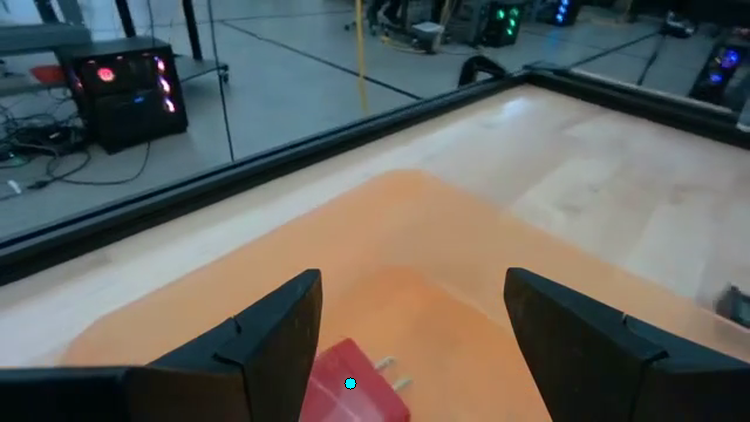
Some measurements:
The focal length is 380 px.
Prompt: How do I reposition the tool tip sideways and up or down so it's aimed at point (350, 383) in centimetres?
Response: left by 2.1; down by 6.3

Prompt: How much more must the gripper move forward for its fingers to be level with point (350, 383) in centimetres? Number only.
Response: 2.6

